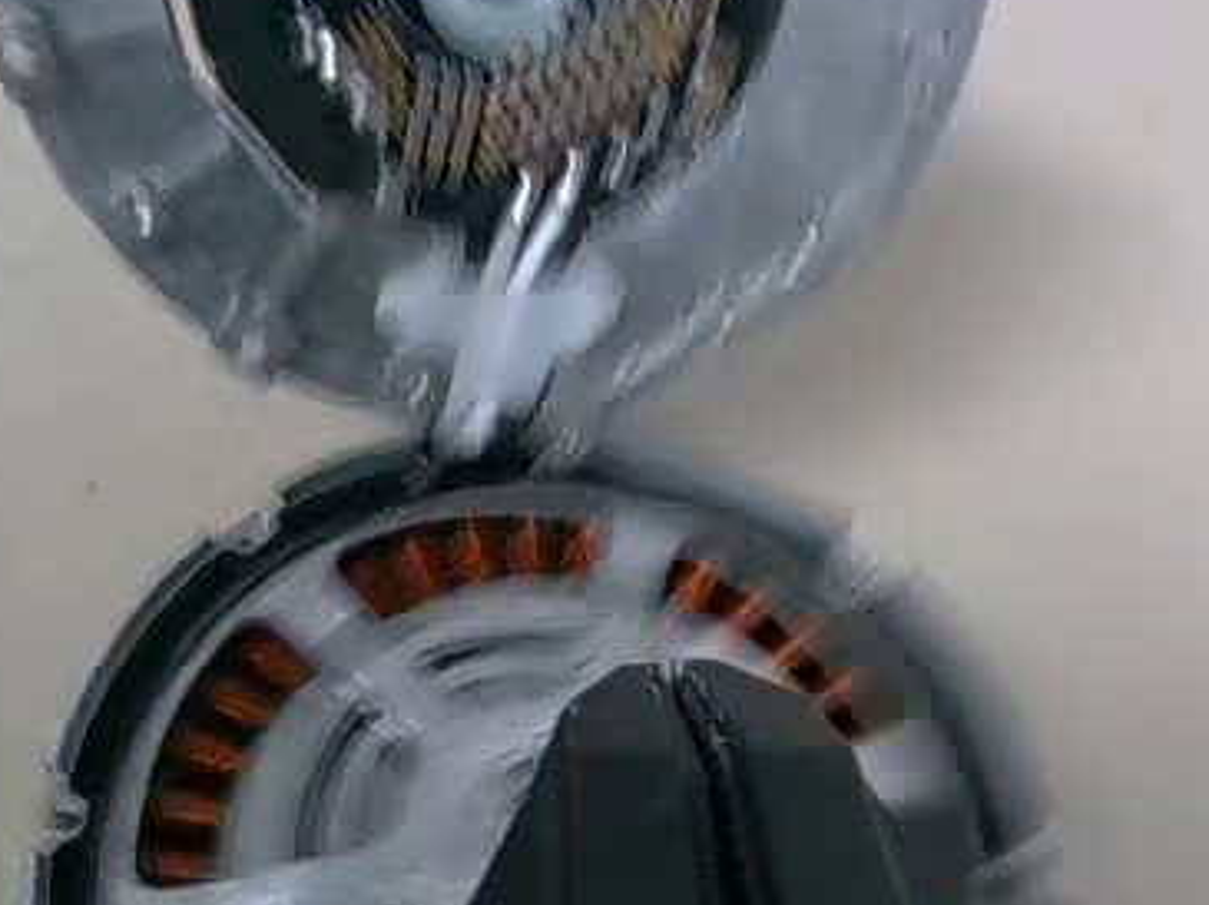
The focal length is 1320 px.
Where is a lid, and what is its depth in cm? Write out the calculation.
Position in the image: (478, 87)
Edge pixels: (28, 109), (945, 109)
Apparent span = 945 − 28 = 917 px
True span ≈ 8.6 cm
Distance = focal length × true span ÷ apparent span = 1320 × 8.6 ÷ 917 = 12.4 cm
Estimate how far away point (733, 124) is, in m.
0.126
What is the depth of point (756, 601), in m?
0.131
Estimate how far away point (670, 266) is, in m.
0.131
